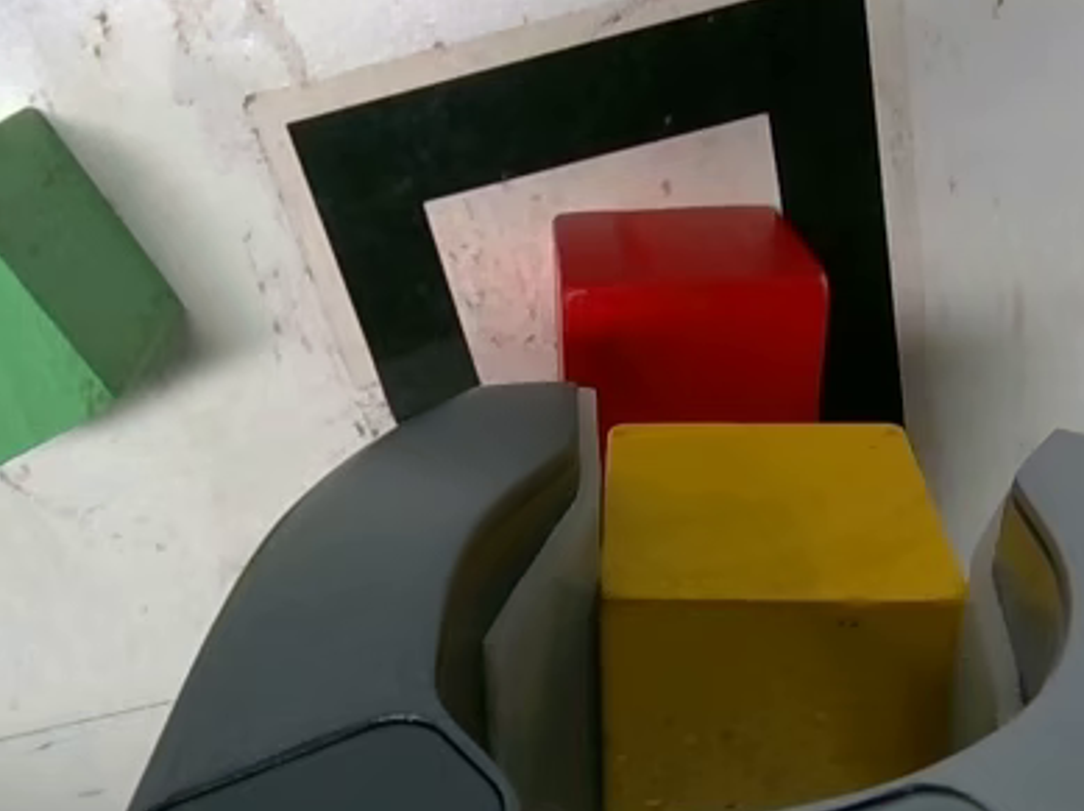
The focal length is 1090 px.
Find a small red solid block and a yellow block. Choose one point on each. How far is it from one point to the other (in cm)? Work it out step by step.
Small red solid block: pixel (689, 307), depth ≈ 15.9 cm
Yellow block: pixel (764, 659), depth ≈ 10.9 cm
Gap in the image plane ≈ 4.6 cm
Depth gap = 15.9 - 10.9 = 5.0 cm
Distance = √(gap in the image plane² + depth gap²) = √(4.6² + 5.0²) = 6.8 cm
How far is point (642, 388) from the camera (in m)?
0.165
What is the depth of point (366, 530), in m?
0.094
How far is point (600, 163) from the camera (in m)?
0.186
